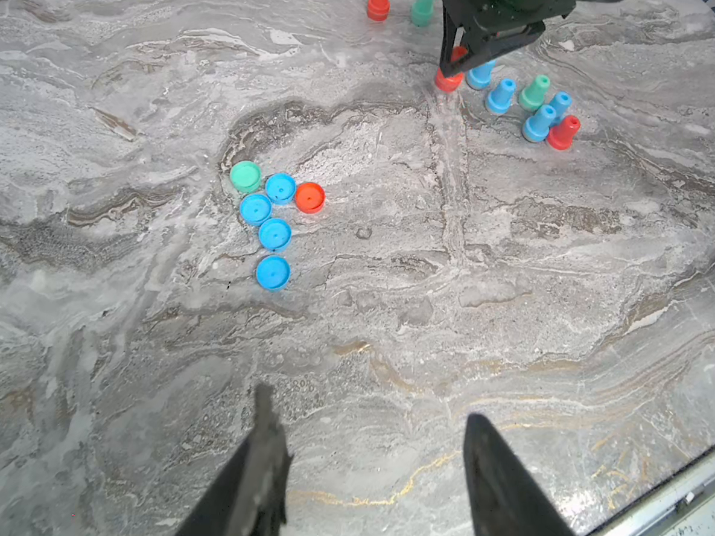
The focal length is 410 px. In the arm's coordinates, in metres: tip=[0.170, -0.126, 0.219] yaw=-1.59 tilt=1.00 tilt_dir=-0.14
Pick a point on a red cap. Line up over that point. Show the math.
Red cap: at (311, 197)
Going straight down, the gripper lands at: (321, 450)
Offset right in the picture ≈ -0.021 m
Offset up in the picture ≈ 0.183 m
Picture right, in the arm's axes = (cos(yaw), sin(yaw)) = (cos(-1.59), sin(-1.59)) = (-0.019, -1.000)
Picture up, in the arm's axes = (-sin(yaw), cos(yaw)) = (1.000, -0.019)
Move = offset right * picture right + offset up * picture up = -0.021 * (-0.019, -1.000) + 0.183 * (1.000, -0.019) = (0.183, 0.018) m
New position = tip + move = (0.170, -0.126) + (0.183, 0.018) = (0.353, -0.108) m
Distance to move = sqrt(0.183^2 + 0.018^2) = 0.184 m
Lined up before moving (within 0.02 m)? 0.184 >= 0.02, so no
